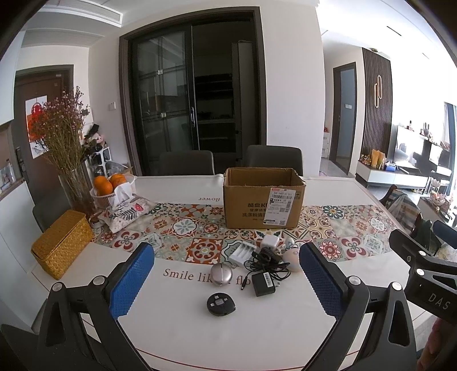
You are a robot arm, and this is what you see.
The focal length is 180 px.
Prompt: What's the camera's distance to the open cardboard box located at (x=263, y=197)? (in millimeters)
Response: 480 mm

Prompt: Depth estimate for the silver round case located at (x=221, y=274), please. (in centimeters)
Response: 37 cm

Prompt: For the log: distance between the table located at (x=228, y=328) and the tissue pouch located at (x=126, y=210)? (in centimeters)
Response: 53 cm

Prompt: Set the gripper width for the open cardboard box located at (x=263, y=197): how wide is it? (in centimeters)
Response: 23 cm

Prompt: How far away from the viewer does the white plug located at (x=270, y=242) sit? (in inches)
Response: 18 in

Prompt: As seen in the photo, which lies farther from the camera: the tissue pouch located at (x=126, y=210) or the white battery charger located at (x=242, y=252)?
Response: the tissue pouch

